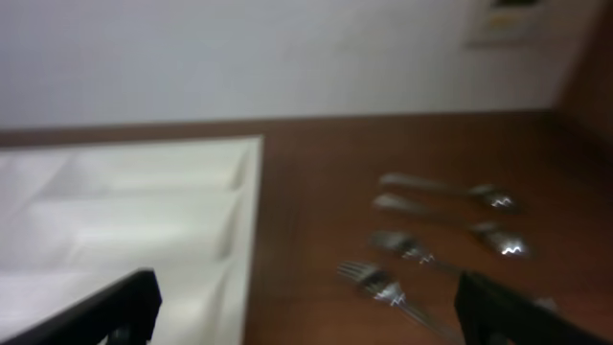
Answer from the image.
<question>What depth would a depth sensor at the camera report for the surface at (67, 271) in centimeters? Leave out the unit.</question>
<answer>27.4</answer>
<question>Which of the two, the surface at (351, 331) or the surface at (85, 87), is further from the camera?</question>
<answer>surface at (85, 87)</answer>
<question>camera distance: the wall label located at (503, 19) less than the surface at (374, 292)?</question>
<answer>No</answer>
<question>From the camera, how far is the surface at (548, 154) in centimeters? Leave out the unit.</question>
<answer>50.6</answer>
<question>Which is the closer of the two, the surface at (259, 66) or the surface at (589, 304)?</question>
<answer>surface at (589, 304)</answer>
